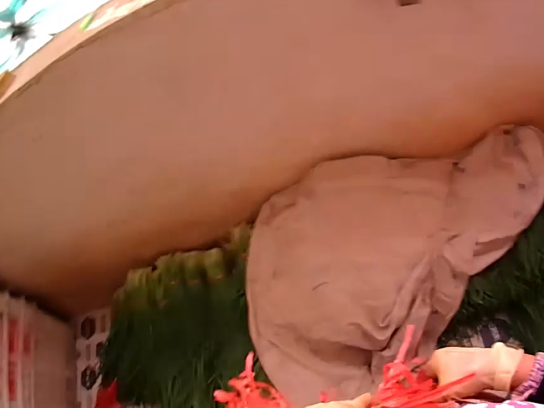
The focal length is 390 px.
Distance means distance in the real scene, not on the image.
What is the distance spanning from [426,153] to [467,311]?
0.596m

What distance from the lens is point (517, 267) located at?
3.815 feet

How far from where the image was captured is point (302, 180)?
4.561ft

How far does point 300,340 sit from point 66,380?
4.815 ft

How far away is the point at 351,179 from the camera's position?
1316 millimetres

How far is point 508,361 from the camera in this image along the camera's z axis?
356 millimetres

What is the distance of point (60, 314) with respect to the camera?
1.865 metres

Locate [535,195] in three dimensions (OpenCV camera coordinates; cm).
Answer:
(93.6, -5.1, 117.9)

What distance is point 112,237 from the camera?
5.436ft

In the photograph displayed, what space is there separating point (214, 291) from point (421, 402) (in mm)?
1196

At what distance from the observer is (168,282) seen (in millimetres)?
1598

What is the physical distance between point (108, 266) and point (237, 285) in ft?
2.428

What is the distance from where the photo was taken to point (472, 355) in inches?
15.81

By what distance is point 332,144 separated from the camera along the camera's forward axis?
4.285 ft

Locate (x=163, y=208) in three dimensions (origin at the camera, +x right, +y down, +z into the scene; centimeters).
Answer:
(-43.1, 1.1, 152.5)

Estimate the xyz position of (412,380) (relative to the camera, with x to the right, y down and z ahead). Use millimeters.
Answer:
(167, 213, 418)
